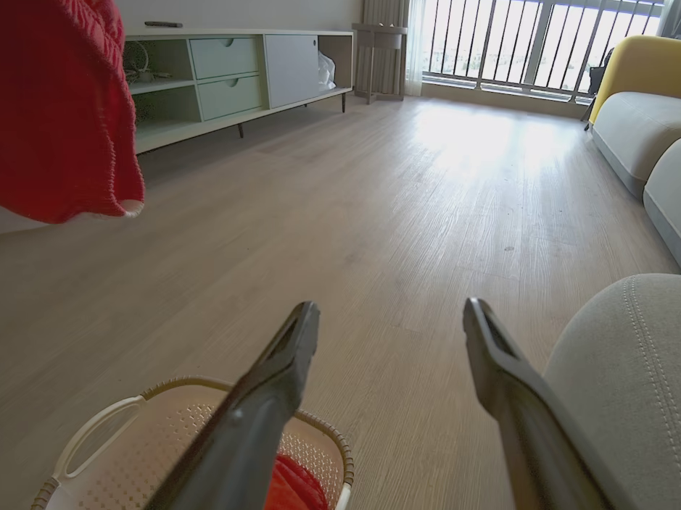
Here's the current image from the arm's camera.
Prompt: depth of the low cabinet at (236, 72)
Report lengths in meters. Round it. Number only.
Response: 1.52

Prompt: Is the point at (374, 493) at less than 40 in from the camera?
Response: Yes.

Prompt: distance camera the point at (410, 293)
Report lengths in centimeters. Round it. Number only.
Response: 87

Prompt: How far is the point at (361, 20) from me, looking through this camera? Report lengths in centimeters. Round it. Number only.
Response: 296

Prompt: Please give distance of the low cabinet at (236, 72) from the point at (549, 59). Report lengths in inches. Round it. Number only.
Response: 102

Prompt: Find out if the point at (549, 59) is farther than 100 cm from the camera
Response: Yes.

